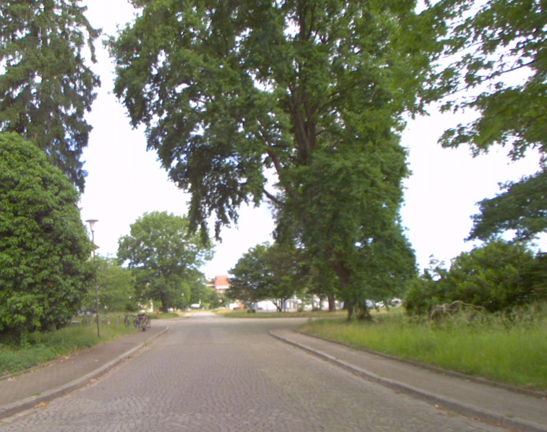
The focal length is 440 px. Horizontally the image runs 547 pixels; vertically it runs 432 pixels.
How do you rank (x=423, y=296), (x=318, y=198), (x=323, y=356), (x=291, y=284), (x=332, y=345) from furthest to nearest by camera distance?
(x=291, y=284) → (x=318, y=198) → (x=423, y=296) → (x=332, y=345) → (x=323, y=356)

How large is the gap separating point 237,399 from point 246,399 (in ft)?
0.53

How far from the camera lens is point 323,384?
9.61 m

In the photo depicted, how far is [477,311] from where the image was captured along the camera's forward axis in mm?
18600

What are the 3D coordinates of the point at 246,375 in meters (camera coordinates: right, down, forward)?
(-0.62, 3.68, 9.97)

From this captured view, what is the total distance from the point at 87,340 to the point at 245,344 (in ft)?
22.2

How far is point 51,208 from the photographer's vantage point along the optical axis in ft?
38.4

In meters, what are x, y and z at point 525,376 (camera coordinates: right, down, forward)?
(4.25, 2.86, 8.57)

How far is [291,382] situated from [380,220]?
16.1 m

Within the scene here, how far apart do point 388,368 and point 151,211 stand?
2725 inches

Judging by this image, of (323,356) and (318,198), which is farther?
(318,198)

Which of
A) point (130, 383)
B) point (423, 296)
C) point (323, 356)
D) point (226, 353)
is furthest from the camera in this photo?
point (423, 296)

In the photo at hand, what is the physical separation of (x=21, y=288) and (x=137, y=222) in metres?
65.0

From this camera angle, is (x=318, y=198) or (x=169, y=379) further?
(x=318, y=198)

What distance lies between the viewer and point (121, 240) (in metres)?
71.0

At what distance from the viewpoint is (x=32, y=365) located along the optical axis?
9550 mm

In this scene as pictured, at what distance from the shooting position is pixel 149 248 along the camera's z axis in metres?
67.4

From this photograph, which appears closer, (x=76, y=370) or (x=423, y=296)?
(x=76, y=370)

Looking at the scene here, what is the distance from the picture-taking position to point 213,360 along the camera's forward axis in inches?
490

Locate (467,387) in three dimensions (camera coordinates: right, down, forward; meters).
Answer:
(3.47, 3.22, 8.76)

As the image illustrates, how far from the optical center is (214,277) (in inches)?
3021

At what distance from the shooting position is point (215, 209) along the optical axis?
34.4 m

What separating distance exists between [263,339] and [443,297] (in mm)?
7690
